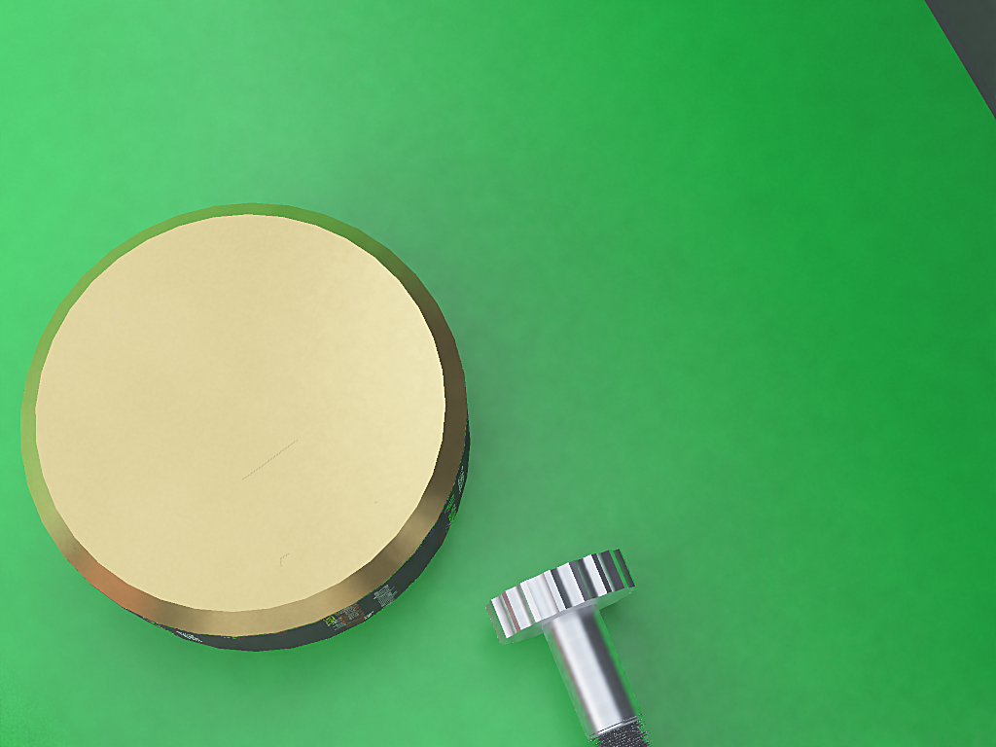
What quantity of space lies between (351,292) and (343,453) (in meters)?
0.03

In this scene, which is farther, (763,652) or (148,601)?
(763,652)

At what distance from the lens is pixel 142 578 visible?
29.4cm

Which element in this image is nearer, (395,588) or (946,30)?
(395,588)

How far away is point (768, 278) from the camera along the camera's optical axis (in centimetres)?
34.6

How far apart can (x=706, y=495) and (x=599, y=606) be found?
0.113 ft

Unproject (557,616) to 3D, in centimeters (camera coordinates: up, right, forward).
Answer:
(-4.6, 1.1, 30.5)

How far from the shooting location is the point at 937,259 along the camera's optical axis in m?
0.35

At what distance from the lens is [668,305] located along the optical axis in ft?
1.13

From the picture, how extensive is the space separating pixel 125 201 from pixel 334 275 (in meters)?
0.07

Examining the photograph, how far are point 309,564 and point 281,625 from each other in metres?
0.01

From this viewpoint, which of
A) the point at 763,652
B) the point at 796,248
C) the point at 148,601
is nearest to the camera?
the point at 148,601

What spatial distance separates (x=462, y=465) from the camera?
1.019 feet

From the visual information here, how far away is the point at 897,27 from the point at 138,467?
0.19m

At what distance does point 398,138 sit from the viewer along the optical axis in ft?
1.17

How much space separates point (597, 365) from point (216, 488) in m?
0.09

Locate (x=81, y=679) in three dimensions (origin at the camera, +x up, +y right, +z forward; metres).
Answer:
(-0.061, -0.084, 0.324)

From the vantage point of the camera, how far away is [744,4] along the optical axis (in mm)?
364

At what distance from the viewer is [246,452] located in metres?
0.30

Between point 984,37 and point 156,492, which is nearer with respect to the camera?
point 156,492

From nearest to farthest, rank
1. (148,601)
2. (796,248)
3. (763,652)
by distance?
(148,601) → (763,652) → (796,248)

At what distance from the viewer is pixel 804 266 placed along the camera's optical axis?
34.7cm

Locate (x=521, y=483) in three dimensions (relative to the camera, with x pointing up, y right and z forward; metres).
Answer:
(-0.023, 0.005, 0.334)
